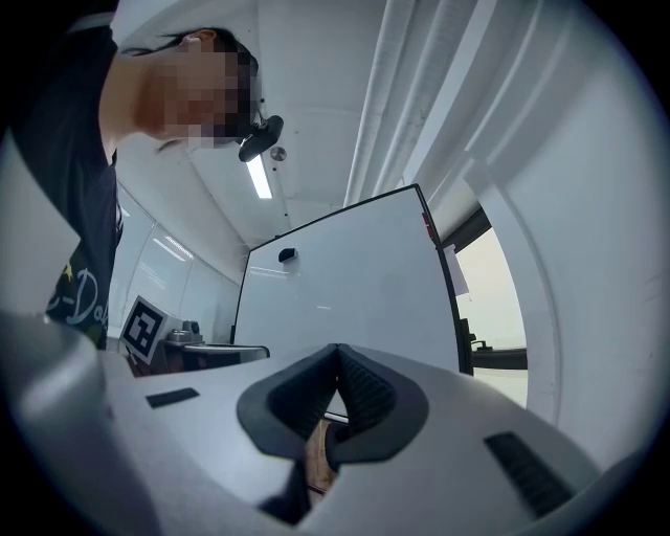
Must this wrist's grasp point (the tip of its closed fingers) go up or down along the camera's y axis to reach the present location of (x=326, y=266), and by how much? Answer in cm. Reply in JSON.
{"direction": "up", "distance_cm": 5.6}

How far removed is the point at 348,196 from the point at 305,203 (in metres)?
1.941

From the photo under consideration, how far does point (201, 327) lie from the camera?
2.553 meters

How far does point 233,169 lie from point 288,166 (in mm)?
957

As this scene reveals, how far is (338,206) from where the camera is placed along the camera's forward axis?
9.158 feet

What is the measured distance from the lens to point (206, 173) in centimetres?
210.2

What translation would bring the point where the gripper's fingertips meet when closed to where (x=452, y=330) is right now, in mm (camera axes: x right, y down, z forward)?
(348, 133, 278)

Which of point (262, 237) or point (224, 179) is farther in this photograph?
point (262, 237)

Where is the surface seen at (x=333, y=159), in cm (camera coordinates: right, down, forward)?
(-4.7, -154.4, 201.3)

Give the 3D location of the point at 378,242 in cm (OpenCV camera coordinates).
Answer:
(16.8, -9.9, 61.8)

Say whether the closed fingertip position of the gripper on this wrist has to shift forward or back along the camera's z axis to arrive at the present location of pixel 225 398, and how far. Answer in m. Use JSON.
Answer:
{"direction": "back", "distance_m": 0.068}

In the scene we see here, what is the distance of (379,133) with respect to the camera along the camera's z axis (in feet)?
2.197

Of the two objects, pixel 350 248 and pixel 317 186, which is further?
pixel 317 186

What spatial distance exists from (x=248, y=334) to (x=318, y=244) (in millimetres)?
676

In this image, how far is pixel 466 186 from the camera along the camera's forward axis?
0.660 m

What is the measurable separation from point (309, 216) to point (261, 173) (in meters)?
1.440

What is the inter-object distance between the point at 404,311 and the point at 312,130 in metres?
2.304

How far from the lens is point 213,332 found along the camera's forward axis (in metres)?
2.882

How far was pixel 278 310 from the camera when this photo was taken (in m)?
0.765

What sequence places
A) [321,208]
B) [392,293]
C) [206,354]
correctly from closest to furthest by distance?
[206,354] → [392,293] → [321,208]

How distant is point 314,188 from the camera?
8.178 ft

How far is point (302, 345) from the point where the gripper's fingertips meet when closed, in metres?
0.608

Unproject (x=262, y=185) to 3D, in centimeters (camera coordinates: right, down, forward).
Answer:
(-99.7, -108.9, 186.6)

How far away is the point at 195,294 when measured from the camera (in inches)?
98.45

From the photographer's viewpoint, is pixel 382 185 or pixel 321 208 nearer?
pixel 382 185

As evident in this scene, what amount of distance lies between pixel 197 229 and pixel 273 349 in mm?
3231

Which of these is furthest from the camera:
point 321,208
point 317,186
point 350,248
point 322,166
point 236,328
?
point 321,208
